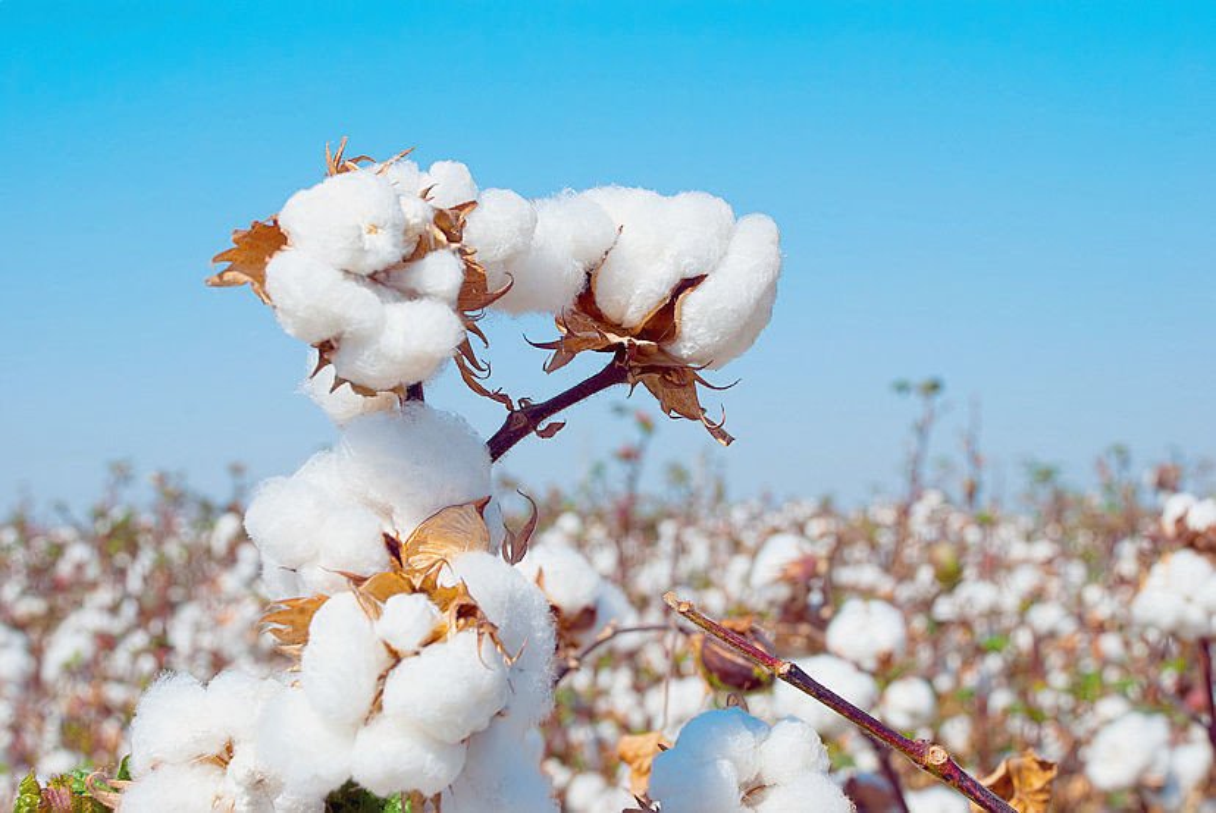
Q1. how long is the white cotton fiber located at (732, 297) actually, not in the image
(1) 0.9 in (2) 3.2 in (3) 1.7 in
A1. 3

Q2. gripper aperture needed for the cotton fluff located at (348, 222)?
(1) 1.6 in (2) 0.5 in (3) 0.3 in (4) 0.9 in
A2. 4

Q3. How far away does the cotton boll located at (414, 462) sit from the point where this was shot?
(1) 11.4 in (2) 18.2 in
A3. 2

